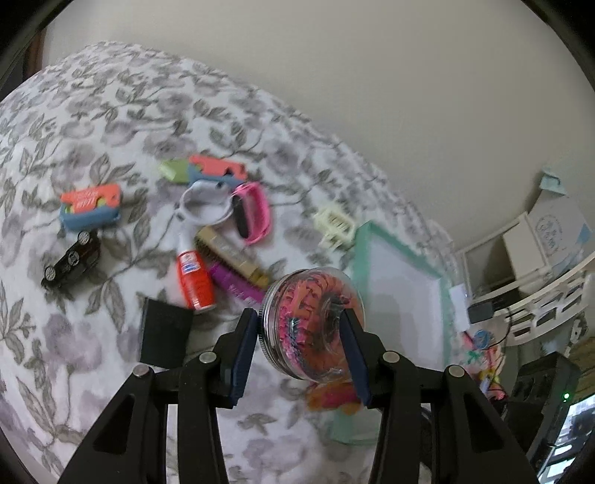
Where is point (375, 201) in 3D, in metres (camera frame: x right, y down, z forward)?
(0.155, -0.105, 0.419)

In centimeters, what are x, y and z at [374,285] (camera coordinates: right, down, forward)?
(11.2, 4.2, 31.5)

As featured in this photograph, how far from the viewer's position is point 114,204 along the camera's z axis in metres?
0.161

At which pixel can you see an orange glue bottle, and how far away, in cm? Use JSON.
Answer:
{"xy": [195, 279], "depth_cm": 18.0}

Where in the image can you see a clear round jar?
(310, 322)

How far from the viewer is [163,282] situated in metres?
0.181

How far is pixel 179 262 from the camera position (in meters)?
0.185

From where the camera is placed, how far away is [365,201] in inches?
15.65

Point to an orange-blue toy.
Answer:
(91, 210)

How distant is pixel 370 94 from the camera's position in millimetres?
379

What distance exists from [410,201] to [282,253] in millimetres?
430

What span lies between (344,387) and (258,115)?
42.2 centimetres

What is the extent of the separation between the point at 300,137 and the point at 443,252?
0.463m

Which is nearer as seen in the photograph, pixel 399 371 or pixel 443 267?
pixel 399 371

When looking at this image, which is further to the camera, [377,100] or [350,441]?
[377,100]

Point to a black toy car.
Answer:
(72, 259)

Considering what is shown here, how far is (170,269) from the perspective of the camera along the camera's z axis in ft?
0.620

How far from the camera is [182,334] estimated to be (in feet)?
0.491

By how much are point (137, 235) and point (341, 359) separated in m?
0.206

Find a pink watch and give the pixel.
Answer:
(253, 212)

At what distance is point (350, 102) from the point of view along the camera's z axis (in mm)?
404

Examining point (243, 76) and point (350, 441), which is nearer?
point (350, 441)

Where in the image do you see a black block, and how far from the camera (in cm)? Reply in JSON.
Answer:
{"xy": [164, 330], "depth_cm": 14.3}
